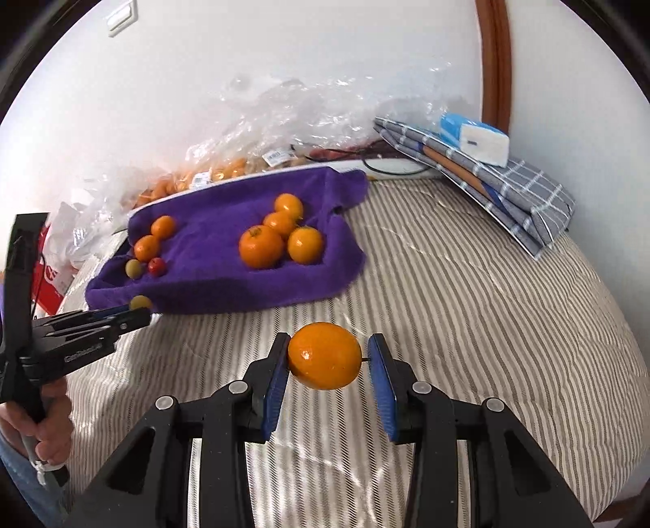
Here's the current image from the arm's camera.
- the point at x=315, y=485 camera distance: 5 inches
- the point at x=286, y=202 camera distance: 11 inches
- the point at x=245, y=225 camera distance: 12 inches
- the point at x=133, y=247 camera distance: 11 inches
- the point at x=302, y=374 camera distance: 4 inches
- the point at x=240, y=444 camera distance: 2 inches
